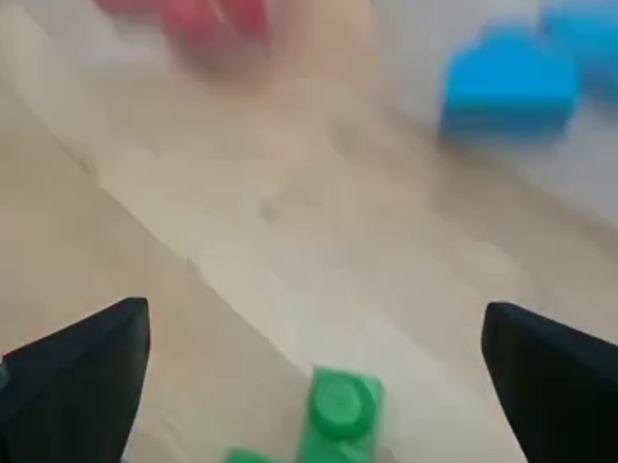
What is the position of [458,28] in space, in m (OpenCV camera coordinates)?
(0.093, -0.128, 0.348)

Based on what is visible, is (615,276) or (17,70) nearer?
(615,276)

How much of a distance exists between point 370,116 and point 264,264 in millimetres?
111

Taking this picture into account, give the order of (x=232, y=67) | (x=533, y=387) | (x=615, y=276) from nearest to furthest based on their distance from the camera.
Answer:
(x=533, y=387), (x=615, y=276), (x=232, y=67)

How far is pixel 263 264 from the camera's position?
303 mm

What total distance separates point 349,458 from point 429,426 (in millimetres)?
49

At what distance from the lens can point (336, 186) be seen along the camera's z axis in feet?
1.037

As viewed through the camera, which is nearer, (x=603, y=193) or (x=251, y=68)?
(x=603, y=193)

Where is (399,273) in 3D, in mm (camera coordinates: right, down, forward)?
(46, 22, 291)

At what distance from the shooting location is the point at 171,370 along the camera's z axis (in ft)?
0.938

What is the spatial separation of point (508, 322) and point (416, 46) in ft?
0.911

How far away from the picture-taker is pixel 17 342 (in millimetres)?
304

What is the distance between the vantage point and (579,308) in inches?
10.72

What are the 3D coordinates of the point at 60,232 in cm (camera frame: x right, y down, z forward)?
(-15.5, 0.0, 32.9)

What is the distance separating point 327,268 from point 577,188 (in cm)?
13.6

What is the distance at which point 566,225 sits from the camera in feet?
0.948

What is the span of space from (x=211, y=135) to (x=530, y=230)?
0.193 meters

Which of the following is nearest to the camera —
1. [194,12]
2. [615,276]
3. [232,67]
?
[615,276]

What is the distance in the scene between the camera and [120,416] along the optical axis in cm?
8.8

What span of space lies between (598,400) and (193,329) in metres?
0.239

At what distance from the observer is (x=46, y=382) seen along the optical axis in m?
0.067

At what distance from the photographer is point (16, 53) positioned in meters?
0.399

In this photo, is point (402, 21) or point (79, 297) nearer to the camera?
point (79, 297)
